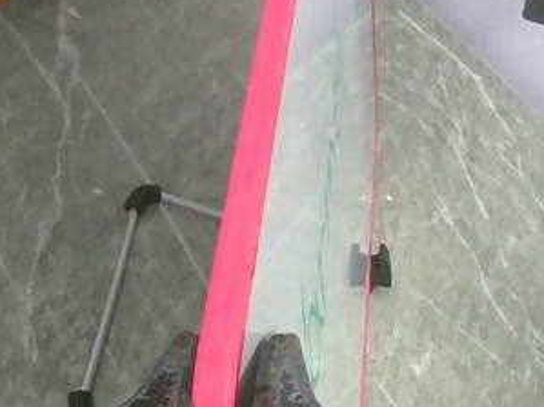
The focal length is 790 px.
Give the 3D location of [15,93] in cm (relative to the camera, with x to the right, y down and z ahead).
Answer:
(-14.7, -6.2, 45.3)

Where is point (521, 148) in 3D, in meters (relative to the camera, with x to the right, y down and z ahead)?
(0.222, -0.049, 0.705)

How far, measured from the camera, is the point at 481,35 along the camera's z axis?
820 mm

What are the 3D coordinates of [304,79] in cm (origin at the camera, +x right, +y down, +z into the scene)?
(0.7, -2.6, 16.6)

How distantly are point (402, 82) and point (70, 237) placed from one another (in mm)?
353

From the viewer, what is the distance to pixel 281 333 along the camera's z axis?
0.138m

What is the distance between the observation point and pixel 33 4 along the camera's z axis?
19.68 inches

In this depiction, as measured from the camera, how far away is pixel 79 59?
0.493m

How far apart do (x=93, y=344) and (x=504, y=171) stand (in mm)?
414

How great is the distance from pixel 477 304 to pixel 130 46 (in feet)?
0.977

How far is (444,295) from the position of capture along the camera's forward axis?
1.775 ft

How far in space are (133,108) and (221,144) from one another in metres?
0.061

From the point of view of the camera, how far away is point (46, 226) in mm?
414

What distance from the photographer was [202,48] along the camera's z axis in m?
0.560

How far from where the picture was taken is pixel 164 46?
1.774 ft

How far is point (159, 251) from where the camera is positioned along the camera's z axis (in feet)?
1.448

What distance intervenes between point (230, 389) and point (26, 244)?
0.322 meters
